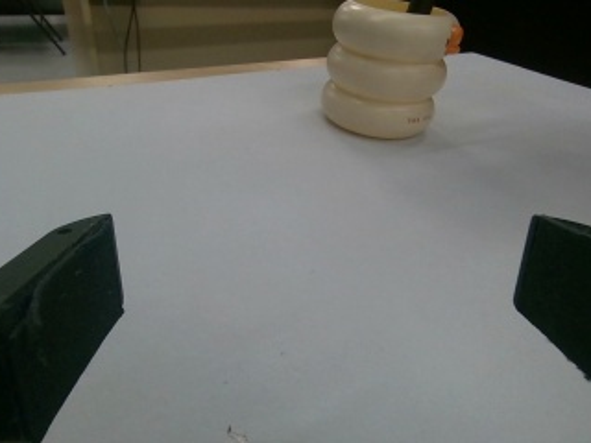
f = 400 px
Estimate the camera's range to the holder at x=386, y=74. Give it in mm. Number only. 318
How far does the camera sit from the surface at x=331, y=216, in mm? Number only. 250
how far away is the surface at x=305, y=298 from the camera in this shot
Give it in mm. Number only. 192
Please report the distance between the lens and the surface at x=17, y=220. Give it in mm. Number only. 211
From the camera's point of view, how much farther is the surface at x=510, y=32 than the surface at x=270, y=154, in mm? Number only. 576
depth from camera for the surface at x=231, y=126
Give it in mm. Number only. 344
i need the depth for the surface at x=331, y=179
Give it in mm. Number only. 286
